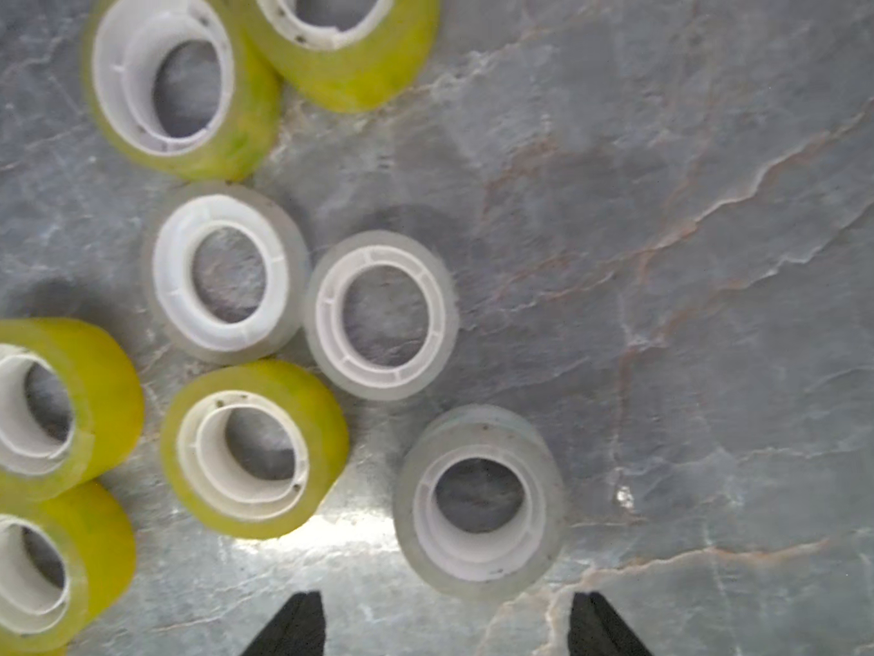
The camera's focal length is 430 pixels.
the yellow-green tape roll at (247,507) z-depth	12.4 centimeters.
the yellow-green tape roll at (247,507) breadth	4.7 centimeters.
